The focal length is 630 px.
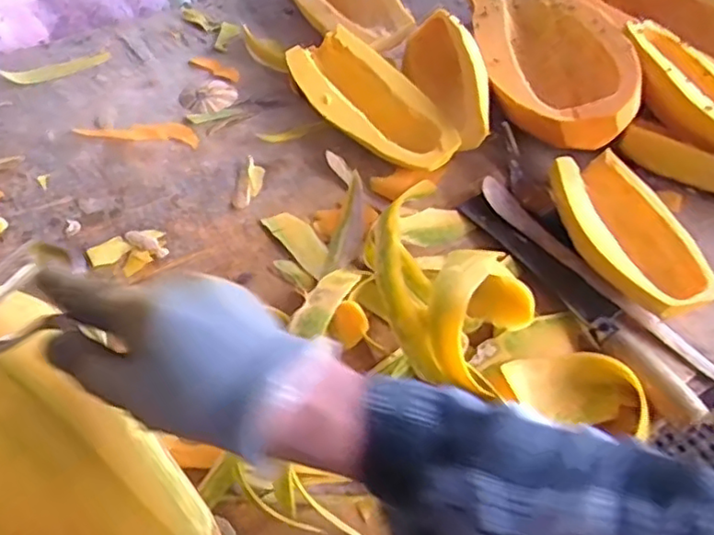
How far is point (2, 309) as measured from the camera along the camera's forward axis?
358 millimetres

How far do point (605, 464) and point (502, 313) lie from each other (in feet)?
0.835

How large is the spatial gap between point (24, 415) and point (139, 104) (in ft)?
1.425

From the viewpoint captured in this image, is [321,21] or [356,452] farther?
[321,21]

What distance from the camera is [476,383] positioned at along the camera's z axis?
1.602ft

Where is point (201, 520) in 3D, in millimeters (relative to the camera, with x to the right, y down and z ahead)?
(-85, 136, 345)

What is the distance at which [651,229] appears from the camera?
0.619 m

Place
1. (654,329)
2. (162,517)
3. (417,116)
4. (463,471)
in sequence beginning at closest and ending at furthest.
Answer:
(463,471)
(162,517)
(654,329)
(417,116)

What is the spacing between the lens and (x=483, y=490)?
28.8cm

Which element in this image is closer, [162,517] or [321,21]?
[162,517]

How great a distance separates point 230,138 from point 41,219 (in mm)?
208

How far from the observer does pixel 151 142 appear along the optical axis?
634 mm

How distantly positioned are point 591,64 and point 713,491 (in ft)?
1.770

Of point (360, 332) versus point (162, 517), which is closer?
point (162, 517)

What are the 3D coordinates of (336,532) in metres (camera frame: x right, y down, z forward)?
(-0.016, 0.172, 0.429)

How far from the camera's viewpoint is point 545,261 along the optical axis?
0.606 m

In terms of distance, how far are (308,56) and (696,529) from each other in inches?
22.22

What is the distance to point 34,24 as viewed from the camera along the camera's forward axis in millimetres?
886

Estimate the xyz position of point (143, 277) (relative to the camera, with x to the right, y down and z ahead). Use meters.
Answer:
(-0.186, 0.008, 0.532)

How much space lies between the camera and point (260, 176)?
0.624m

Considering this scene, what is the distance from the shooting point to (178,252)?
55.5 centimetres

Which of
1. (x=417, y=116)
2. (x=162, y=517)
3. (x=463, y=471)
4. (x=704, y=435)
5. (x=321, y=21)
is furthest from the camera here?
(x=704, y=435)

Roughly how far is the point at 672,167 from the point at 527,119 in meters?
0.169
